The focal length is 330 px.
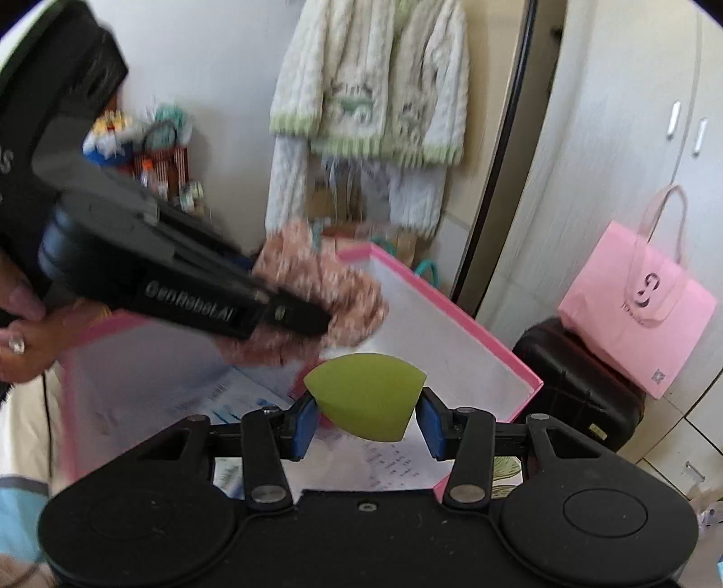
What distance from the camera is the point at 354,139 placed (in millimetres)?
756

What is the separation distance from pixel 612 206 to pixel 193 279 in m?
0.826

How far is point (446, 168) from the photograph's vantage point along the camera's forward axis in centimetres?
100.8

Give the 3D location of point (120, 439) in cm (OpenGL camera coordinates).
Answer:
(-19.6, -9.3, -20.2)

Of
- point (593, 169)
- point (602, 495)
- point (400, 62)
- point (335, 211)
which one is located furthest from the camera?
point (335, 211)

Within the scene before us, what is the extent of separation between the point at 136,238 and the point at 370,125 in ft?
2.685

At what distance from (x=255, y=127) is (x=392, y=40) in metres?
0.732

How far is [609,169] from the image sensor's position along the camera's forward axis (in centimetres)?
55.8

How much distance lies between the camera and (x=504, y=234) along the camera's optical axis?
2.831 ft

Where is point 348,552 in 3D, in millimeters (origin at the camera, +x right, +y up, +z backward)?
(-3, -35, -42)

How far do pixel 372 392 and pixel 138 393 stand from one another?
0.734 feet

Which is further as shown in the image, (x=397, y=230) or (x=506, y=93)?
(x=397, y=230)

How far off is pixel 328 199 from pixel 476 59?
830mm

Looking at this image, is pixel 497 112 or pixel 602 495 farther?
pixel 497 112

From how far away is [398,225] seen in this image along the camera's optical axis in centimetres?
112.5

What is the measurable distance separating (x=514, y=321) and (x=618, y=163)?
534 mm

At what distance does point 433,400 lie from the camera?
0.123m

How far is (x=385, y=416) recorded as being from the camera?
0.128m

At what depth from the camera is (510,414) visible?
0.762 feet

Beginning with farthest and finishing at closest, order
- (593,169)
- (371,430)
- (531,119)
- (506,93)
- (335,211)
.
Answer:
(335,211) > (531,119) > (506,93) > (593,169) > (371,430)

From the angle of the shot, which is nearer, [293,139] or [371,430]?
[371,430]

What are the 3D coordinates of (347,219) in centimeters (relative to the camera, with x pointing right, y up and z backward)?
(-8.7, 45.9, -146.5)

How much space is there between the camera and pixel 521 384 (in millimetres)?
224
